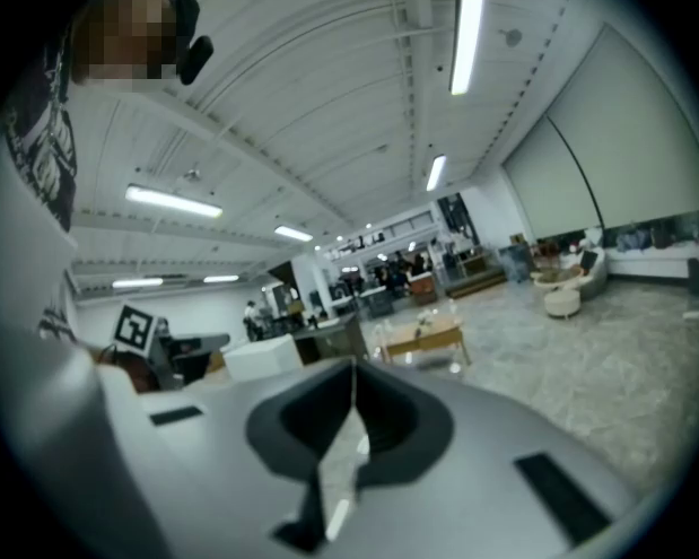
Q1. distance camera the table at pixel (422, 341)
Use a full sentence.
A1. From the viewpoint of this photo, the table at pixel (422, 341) is 1.47 m away.

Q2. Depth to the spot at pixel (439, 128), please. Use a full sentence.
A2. From where the picture was taken, the spot at pixel (439, 128) is about 1.84 m away.

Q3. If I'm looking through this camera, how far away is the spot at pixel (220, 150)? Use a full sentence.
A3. From where the picture was taken, the spot at pixel (220, 150) is about 1.30 m away.

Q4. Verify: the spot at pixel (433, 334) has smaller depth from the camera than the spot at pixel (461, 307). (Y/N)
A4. Y

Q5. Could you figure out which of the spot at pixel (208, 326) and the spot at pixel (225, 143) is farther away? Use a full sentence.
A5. Of the spot at pixel (208, 326) and the spot at pixel (225, 143), the more distant from the viewpoint is the spot at pixel (208, 326).

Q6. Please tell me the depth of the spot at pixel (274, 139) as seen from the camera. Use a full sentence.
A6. The distance from the camera to the spot at pixel (274, 139) is 1.47 m.

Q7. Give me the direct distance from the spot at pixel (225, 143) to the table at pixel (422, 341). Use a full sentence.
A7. A straight line from the spot at pixel (225, 143) to the table at pixel (422, 341) would be 2.62 m long.

